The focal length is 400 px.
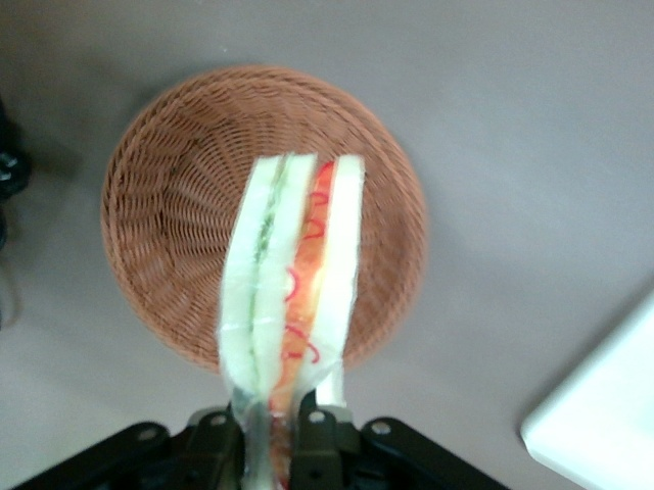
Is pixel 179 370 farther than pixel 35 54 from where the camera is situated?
Yes

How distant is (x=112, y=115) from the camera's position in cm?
38.4

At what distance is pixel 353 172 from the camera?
0.16 meters

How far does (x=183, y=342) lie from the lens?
1.293 ft

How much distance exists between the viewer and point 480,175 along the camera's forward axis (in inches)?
14.97

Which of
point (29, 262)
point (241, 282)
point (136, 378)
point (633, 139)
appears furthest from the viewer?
point (136, 378)

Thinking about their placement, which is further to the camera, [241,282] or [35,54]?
[35,54]

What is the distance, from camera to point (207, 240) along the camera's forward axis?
406mm

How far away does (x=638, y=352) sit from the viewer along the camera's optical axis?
1.381ft

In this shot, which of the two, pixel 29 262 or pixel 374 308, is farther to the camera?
pixel 29 262

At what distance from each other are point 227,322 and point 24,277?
43.9cm

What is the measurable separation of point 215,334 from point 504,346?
0.31m

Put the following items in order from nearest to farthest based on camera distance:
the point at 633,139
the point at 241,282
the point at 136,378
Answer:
the point at 241,282 → the point at 633,139 → the point at 136,378

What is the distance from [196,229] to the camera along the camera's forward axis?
1.321ft

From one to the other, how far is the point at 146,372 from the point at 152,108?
1.014ft

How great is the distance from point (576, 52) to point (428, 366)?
13.31 inches

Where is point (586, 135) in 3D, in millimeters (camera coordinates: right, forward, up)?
(237, 364, 106)

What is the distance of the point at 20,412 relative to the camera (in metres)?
0.50

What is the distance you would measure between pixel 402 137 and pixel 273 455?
0.32 m

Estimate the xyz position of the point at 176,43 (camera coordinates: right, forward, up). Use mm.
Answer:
(-141, 361, 190)

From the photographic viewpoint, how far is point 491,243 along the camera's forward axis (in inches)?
15.74

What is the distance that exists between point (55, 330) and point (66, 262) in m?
0.09

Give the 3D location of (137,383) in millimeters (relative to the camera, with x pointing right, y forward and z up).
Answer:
(-233, 478, -161)
